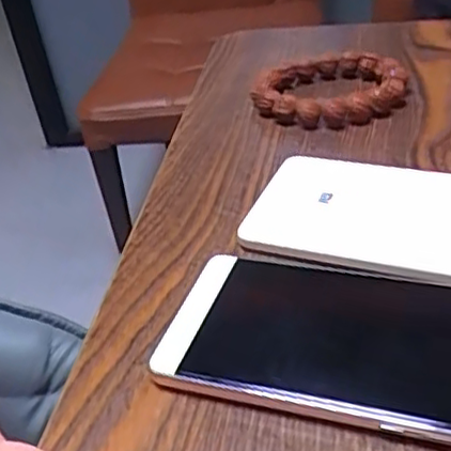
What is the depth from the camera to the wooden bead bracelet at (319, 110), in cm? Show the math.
Edge pixels: (254, 107), (408, 75)
Physical size across the view ≈ 9.6 cm
Size in the image = sqrt((408 - 254)^2 + (107 - 75)^2) = 157 px
Focal length ≈ 710 px
Distance from the camera = focal length * physical size / size in the image = 710 * 9.6 / 157 = 43.4 cm
